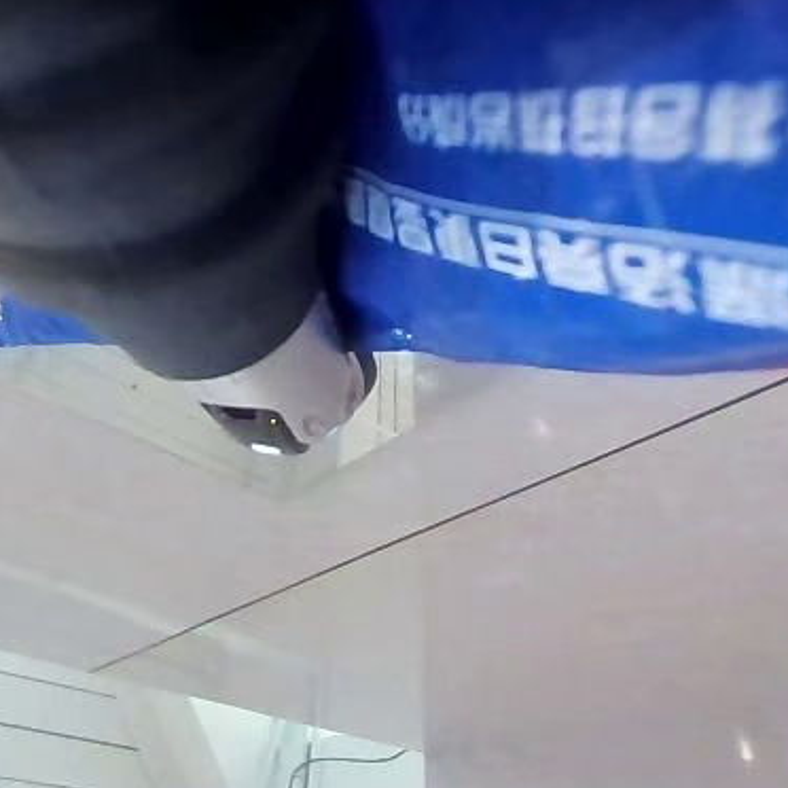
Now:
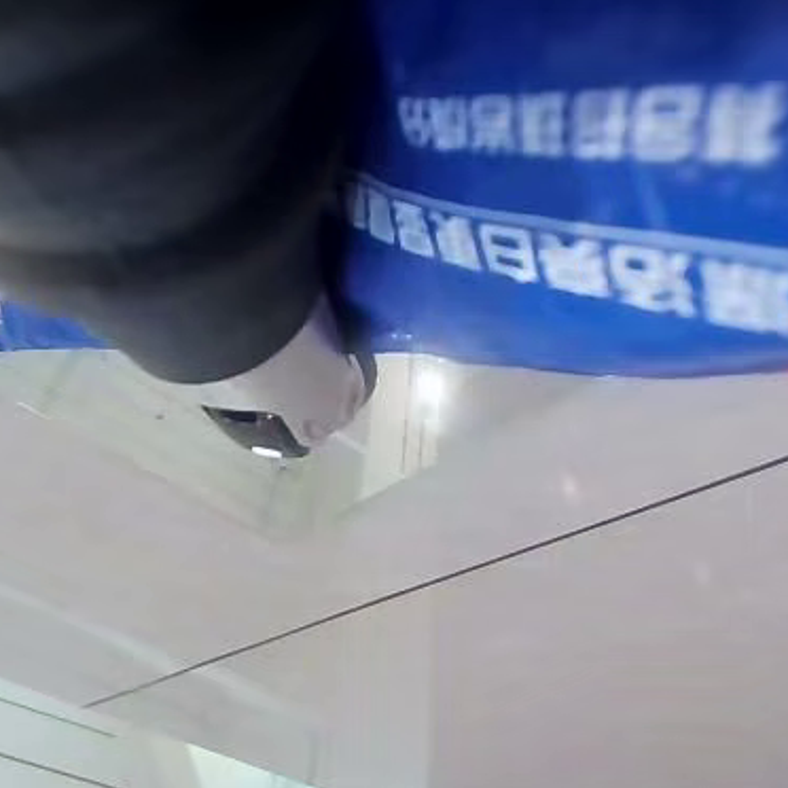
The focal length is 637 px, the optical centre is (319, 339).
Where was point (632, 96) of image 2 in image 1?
moved
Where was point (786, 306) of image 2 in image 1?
on the gripper
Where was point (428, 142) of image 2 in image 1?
on the gripper
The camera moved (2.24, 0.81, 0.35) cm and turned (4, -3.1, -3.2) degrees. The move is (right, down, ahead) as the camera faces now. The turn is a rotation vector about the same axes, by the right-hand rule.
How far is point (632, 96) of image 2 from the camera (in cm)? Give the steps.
Match in image 1: it moved, so can't triangulate
Estimated depth ≈ 7.3 cm
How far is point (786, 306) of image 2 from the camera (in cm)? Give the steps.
Match in image 1: it moves with the camera, so can't triangulate
Estimated depth ≈ 6.2 cm
